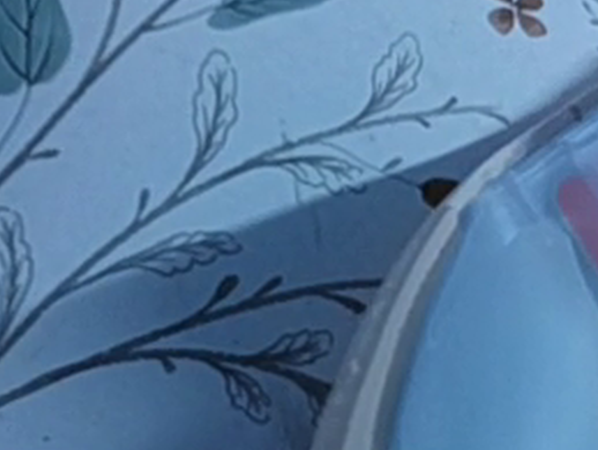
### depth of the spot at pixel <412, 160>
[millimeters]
119

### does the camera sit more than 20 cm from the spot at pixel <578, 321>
No.

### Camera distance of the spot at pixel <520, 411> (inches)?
4.2

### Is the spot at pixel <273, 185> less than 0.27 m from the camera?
Yes.

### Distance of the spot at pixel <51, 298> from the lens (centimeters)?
9.9

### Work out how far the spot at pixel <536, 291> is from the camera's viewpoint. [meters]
0.114

